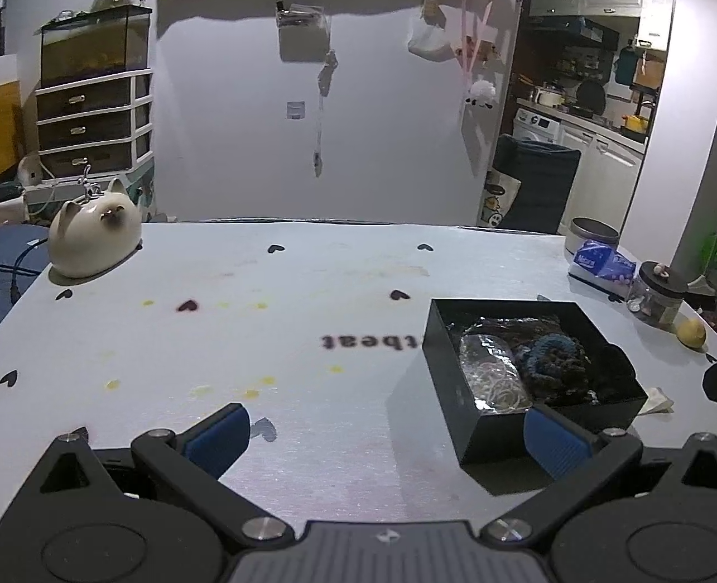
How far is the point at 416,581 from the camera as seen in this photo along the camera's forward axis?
4.4 centimetres

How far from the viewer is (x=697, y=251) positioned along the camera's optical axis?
4.980 feet

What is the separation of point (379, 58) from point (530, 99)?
89.33 inches

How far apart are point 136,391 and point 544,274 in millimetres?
646

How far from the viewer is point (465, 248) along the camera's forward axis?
0.731m

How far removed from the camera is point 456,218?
145.4 centimetres

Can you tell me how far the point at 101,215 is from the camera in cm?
54.8

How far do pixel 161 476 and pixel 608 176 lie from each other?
2547 mm

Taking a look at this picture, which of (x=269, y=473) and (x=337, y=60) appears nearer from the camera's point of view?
(x=269, y=473)

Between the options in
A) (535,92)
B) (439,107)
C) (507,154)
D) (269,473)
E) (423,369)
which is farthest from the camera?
(535,92)

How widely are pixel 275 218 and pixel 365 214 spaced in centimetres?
30.3

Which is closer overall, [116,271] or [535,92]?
[116,271]

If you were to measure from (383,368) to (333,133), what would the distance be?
0.997 m

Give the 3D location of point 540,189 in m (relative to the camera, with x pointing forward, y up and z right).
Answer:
(1.466, 0.401, 0.695)

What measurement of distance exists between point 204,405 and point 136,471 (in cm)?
32.7

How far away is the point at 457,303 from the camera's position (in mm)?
457

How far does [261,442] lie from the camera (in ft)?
1.164

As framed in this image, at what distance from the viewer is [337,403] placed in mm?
405

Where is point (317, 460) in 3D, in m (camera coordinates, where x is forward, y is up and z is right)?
(0.344, -0.148, -0.038)

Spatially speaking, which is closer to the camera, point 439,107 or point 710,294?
point 439,107

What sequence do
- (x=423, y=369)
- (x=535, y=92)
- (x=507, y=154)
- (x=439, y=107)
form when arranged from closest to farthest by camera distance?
1. (x=423, y=369)
2. (x=439, y=107)
3. (x=507, y=154)
4. (x=535, y=92)

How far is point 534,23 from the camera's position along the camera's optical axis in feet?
8.755

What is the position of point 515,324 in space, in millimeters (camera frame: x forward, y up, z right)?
(459, -37, 182)
